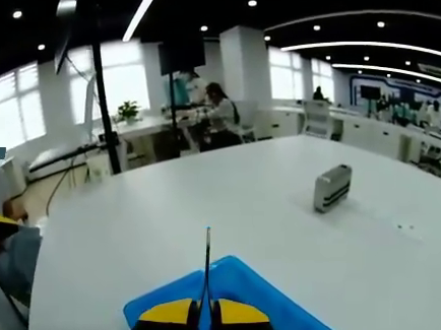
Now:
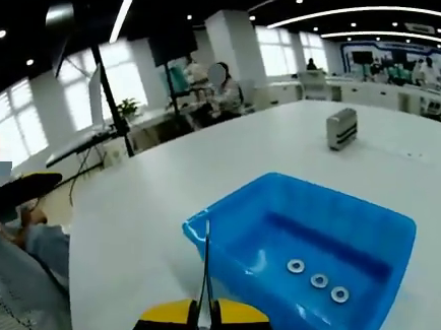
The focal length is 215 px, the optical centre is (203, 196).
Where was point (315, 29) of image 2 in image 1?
[327, 58]
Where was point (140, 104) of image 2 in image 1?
[141, 108]
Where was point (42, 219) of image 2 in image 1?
[23, 215]
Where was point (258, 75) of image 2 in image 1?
[263, 97]
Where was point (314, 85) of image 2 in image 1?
[317, 115]
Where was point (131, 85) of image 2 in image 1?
[136, 88]
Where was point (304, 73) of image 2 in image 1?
[309, 102]
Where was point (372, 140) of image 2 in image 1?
[363, 202]
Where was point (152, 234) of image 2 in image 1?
[110, 284]
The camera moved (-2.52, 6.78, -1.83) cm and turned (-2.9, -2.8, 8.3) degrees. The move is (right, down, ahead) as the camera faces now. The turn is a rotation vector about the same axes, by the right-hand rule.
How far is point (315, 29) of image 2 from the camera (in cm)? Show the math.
Match in image 1: (327, 58)
Lens distortion: too large to triangulate
Depth by eye ~ 437.4 cm
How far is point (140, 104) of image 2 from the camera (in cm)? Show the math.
Match in image 1: (141, 108)
Lens distortion: too large to triangulate
Depth by eye ~ 399.4 cm
